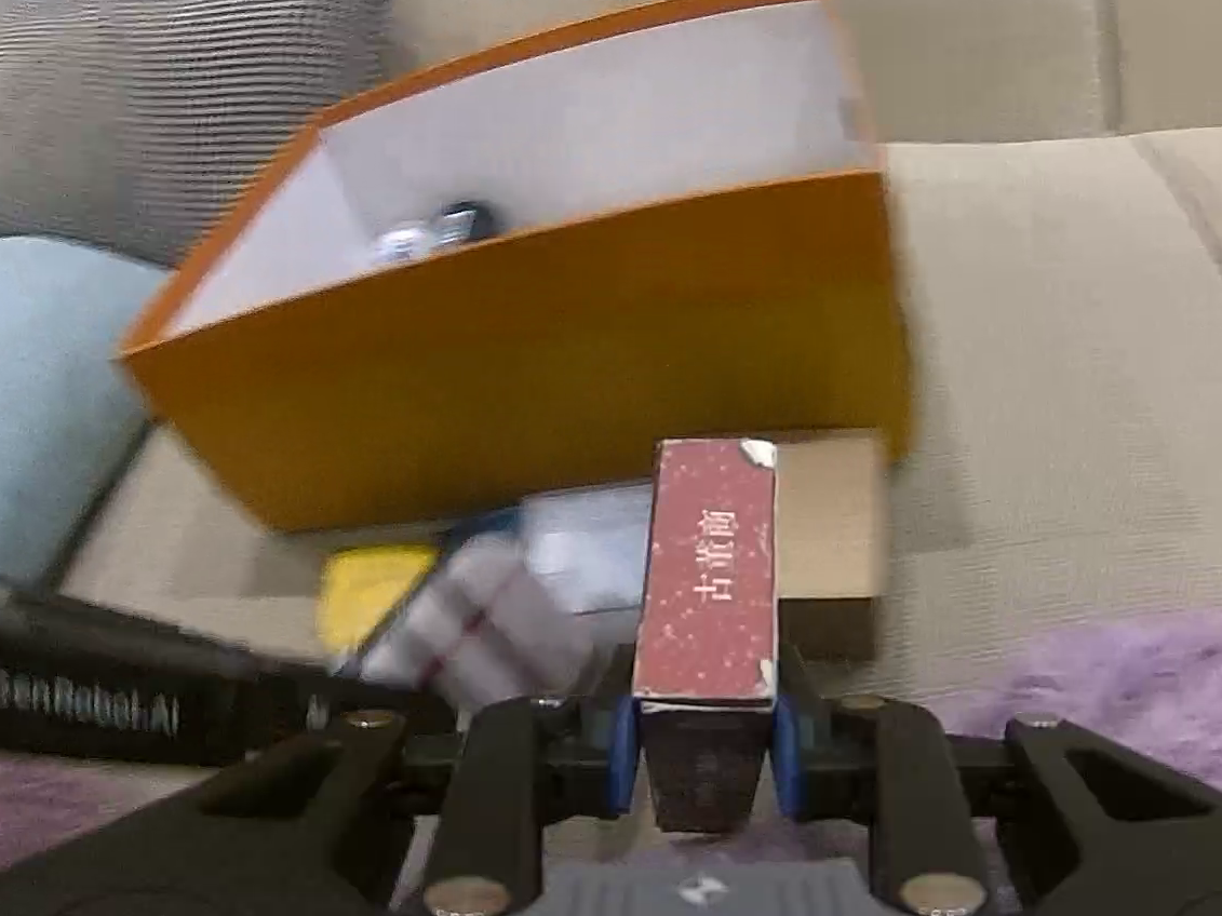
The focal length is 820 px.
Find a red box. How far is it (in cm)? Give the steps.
Location: (706, 638)
Opposite edges: (639, 635), (776, 635)
Span in the image = 776 - 639 = 137 px
Real span ≈ 1.9 cm
Depth = focal length * real span / span in the image = 820 * 1.9 / 137 = 11.4 cm
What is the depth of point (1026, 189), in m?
0.345
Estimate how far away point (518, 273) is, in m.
0.214
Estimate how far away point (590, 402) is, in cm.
24.9
